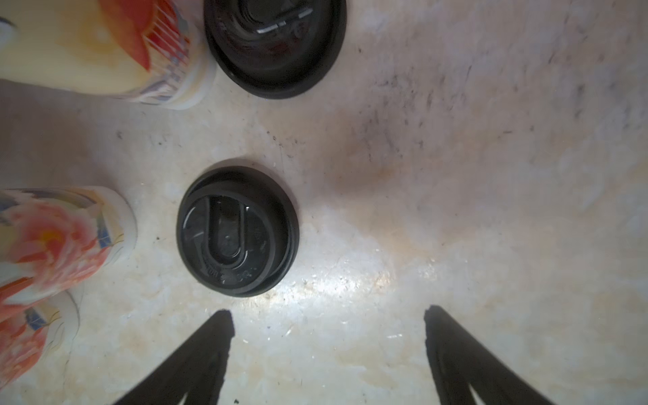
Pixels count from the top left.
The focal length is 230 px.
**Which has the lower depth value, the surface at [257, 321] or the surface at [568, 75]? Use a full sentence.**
In the comparison between the surface at [257, 321] and the surface at [568, 75], the closer to the camera is the surface at [568, 75].

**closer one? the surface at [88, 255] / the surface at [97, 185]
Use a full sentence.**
In the depth comparison of the surface at [88, 255] and the surface at [97, 185], the closer one is the surface at [88, 255].

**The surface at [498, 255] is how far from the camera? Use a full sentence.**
The distance between the lens and the surface at [498, 255] is 0.151 m.

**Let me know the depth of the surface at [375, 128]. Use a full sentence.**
From where the picture was taken, the surface at [375, 128] is about 0.148 m away.

